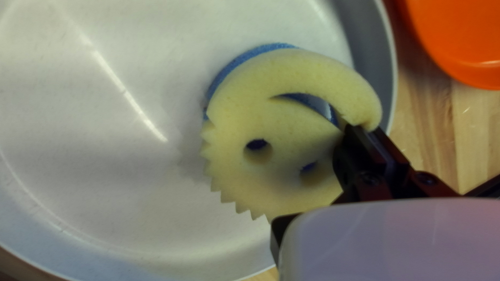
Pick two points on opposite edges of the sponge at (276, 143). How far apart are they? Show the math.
Real span ≈ 9.9 cm
Edge pixels: (239, 212), (324, 56)
Apparent span = sqrt((324 - 239)^2 + (212 - 56)^2) = 178 px
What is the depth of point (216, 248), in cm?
22.5
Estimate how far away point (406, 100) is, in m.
0.21
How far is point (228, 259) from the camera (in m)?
0.23
